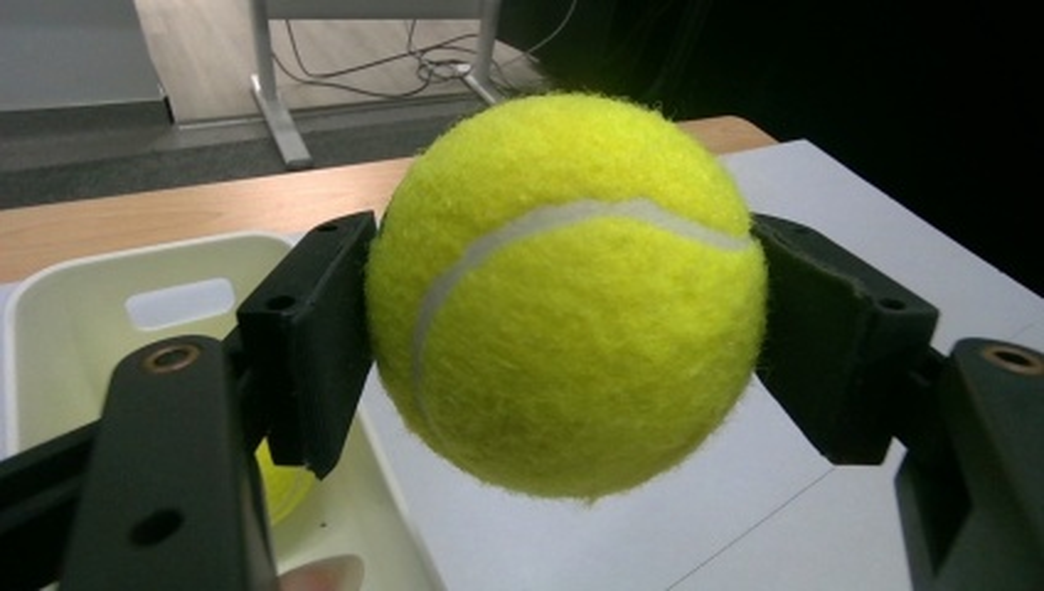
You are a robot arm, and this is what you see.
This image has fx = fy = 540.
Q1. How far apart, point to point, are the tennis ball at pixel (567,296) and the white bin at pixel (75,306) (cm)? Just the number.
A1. 23.8

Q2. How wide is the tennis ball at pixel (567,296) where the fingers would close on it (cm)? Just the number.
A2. 6.7

